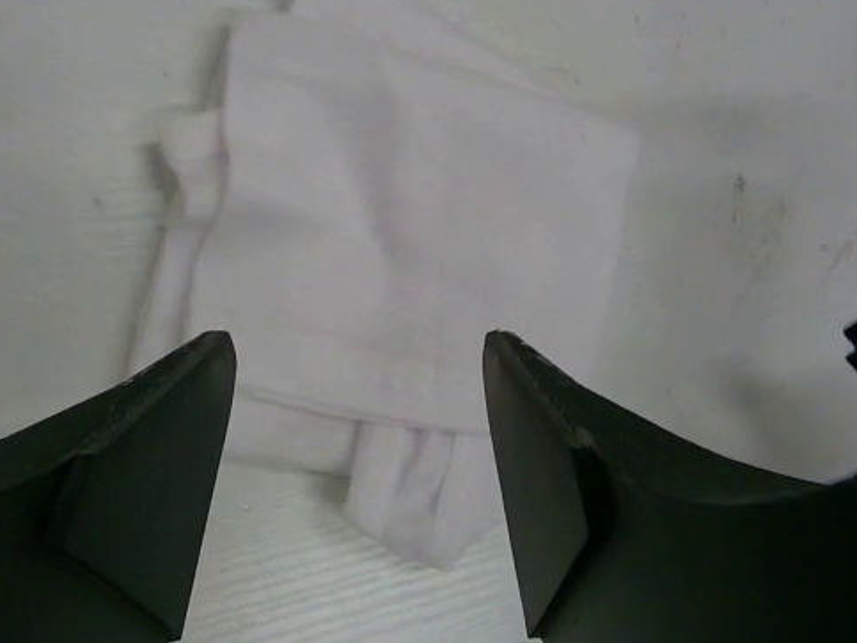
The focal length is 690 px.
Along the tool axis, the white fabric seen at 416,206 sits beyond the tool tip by 10 centimeters.
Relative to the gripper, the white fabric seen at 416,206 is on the right.
